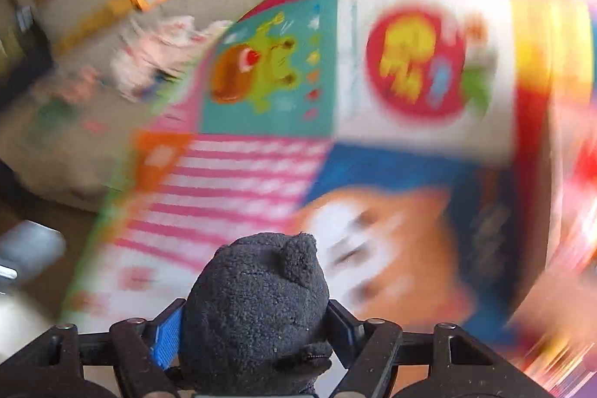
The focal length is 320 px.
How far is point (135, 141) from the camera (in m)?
0.48
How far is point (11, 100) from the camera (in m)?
1.64
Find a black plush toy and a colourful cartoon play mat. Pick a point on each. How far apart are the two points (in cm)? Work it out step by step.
Black plush toy: at (256, 309), depth ≈ 11.0 cm
Colourful cartoon play mat: at (380, 117), depth ≈ 31.2 cm
Offset in the image plane ≈ 19.7 cm
Depth offset = 31.2 − 11.0 = 20.2 cm
Distance = √(offset in the image plane² + depth offset²) = √(19.7² + 20.2²) = 28.2 cm
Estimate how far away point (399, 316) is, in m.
0.19
